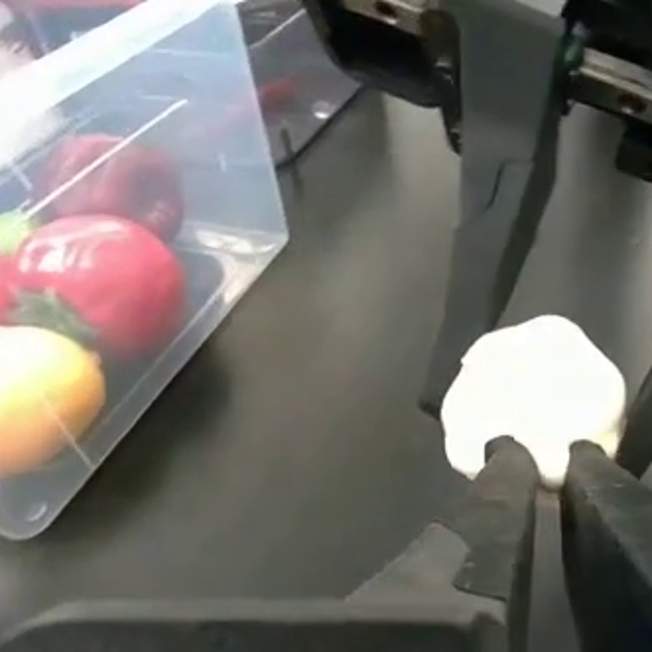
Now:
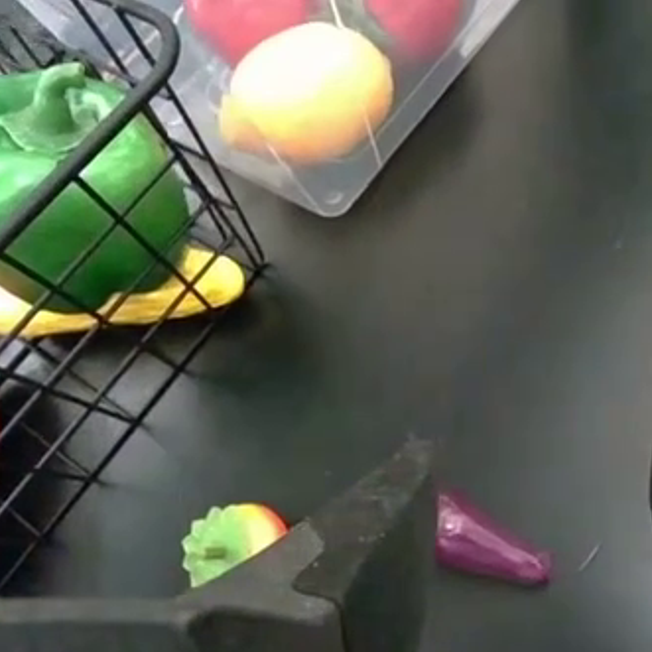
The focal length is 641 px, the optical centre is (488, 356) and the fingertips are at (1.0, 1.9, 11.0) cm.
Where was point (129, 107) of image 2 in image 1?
out of view
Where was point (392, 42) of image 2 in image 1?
[98, 333]
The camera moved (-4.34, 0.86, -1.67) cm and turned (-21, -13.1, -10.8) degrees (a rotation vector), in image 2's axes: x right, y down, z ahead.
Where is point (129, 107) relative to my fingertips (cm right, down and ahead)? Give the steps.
Match in image 1: out of view, so can't triangulate
Depth by eye ≈ 17.4 cm
Right of the camera ≈ -9.9 cm
Down from the camera ≈ -6.9 cm
Offset = (right, down, depth) − fingertips = (-9.9, -6.9, 17.4) − (1.0, 1.9, 11.0) = (-10.9, -8.8, 6.4) cm
Would closing now pinch that exact spot? no
